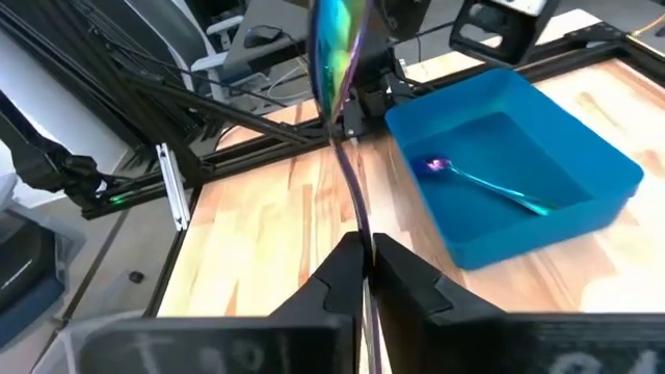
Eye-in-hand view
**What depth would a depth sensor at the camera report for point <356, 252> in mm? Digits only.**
88

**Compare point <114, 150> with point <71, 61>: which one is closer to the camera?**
point <71, 61>

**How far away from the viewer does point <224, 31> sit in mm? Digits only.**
2137

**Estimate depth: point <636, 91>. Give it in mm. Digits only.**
447

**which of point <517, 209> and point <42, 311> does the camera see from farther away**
point <42, 311>

